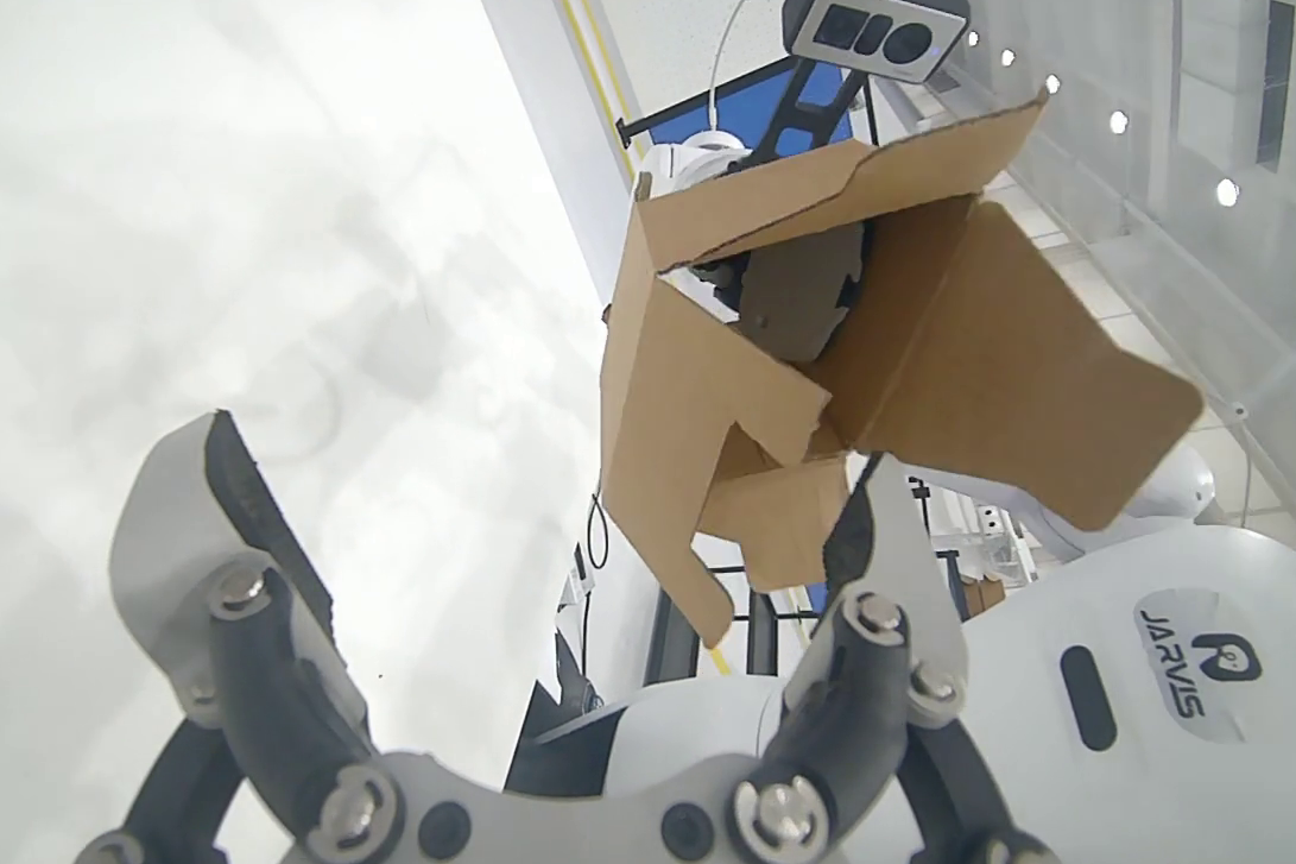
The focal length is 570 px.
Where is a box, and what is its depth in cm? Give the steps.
Pixel: (965, 357)
Endpoints: (602, 444), (1079, 301)
Apparent span = sqrt((1079 - 602)**2 + (444 - 301)**2) = 498 px
Real span ~ 12.2 cm
Depth = focal length * real span / apparent span = 570 * 12.2 / 498 = 14.0 cm
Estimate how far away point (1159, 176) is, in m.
3.694
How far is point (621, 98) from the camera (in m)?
2.834
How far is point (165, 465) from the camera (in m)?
0.093
